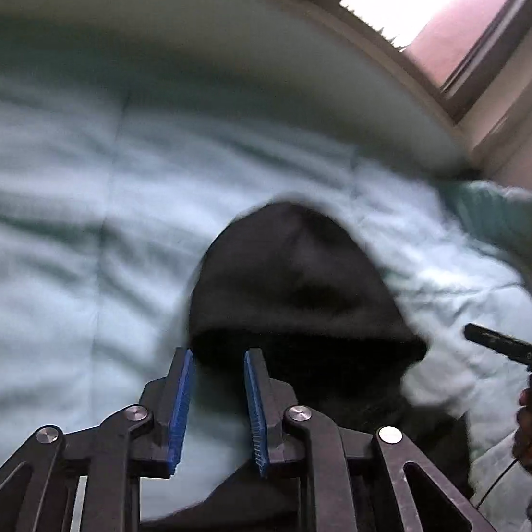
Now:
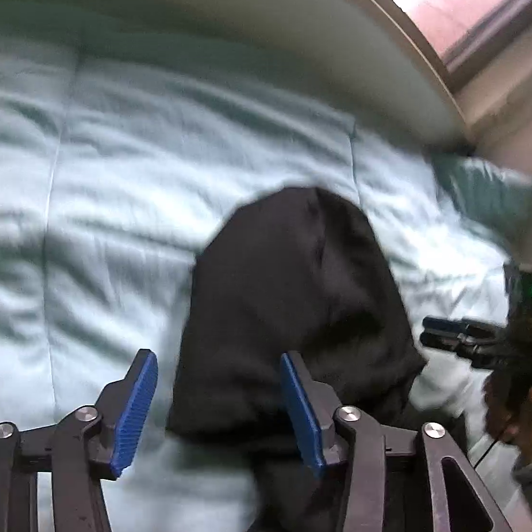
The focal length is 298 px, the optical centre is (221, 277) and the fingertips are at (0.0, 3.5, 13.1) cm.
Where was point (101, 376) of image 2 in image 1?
[134, 321]
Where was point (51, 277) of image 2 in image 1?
[105, 249]
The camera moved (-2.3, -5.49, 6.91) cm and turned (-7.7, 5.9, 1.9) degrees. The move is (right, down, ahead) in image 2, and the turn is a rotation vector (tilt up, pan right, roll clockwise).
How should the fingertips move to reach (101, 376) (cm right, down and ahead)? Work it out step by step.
In image 1: (134, 321)
Lens distortion: too large to triangulate
Depth by eye ≈ 17.1 cm
Right of the camera ≈ -7.6 cm
Down from the camera ≈ 6.3 cm
Offset = (right, down, depth) - fingertips = (-7.6, 6.3, 17.1) - (0.0, 3.5, 13.1) = (-7.6, 2.8, 4.0) cm
Is that point where the fingertips would close? no
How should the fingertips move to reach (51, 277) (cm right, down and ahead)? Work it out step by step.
In image 1: (105, 249)
Lens distortion: noticeable, but triangulation still works here
Without the rotation = (105, 249) rotated by (7.7, -5.9, -1.9) degrees = (63, 210)
Parallax in y = 210 - 277 = -67 px
Pixels from centre = 210 - 277 = -67 px
Depth = (focal length * move down - pixels from centre * move ahead) / parallax = (298 * (-5.49) - (-67) * 6.91) / (-67) = (-1636.02 - (-462.97)) / (-67) = -1173.05 / (-67) = 17.5 cm
Right of the camera ≈ -11.2 cm
Down from the camera ≈ 0.0 cm
Offset = (right, down, depth) - fingertips = (-11.2, 0.0, 17.5) - (0.0, 3.5, 13.1) = (-11.2, -3.5, 4.4) cm
Is that point where the fingertips would close? no
